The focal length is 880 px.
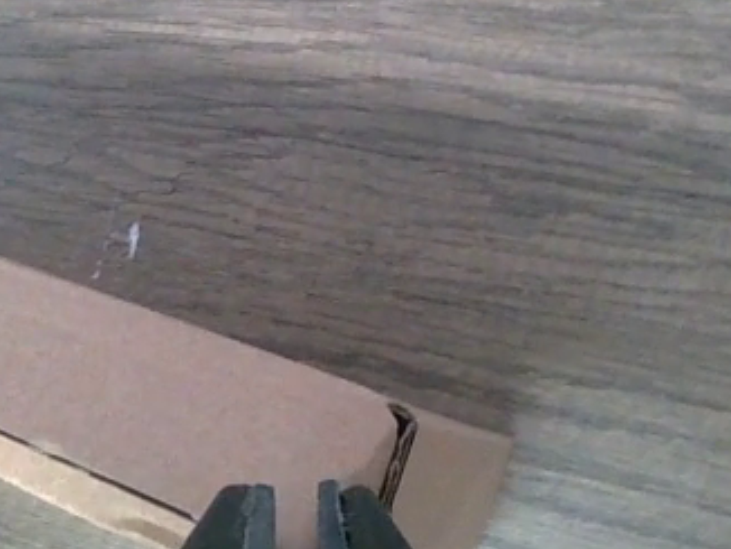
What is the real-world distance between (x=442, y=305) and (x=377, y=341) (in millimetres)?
21

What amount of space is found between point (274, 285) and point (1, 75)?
141 mm

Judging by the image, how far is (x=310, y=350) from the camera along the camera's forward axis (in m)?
0.262

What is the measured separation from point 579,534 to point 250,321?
109 millimetres

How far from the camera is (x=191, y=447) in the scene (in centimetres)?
12.4

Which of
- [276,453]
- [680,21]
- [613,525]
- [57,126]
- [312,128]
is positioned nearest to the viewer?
[276,453]

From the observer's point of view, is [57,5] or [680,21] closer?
[680,21]

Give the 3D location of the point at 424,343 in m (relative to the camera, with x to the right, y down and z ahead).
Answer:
(0.016, 0.020, 0.254)

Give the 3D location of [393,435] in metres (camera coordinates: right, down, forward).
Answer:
(0.004, 0.023, 0.127)

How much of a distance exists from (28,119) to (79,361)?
19.9 centimetres

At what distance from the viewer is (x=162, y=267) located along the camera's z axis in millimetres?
280

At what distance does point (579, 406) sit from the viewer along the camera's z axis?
24.1cm

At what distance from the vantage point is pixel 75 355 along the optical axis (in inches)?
5.41

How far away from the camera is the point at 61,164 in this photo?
0.298 metres

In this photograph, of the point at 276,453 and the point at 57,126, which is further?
the point at 57,126

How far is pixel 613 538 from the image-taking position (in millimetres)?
233

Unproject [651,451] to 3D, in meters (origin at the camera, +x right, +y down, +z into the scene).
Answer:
(0.073, 0.045, 0.235)

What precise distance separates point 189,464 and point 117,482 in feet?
0.034

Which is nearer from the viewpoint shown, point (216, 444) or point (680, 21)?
point (216, 444)

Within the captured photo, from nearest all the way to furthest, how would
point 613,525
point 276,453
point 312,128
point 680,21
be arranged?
point 276,453, point 613,525, point 680,21, point 312,128

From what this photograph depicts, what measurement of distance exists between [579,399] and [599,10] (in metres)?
0.114

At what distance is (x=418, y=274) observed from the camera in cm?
25.9

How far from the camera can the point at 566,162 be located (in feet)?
0.837
